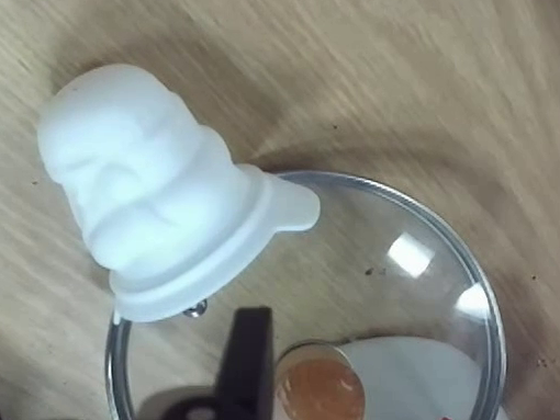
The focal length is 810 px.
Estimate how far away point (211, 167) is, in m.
0.275
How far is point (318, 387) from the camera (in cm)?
30.4
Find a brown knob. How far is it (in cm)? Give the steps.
Location: (322, 398)
Endpoints: (286, 414), (354, 373)
Apparent span = √((354 − 286)² + (414 − 373)²) = 79 px
Physical span ≈ 3.0 cm
Distance = focal length × physical span / apparent span = 810 × 3.0 / 79 = 30.8 cm
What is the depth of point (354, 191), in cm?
35.8
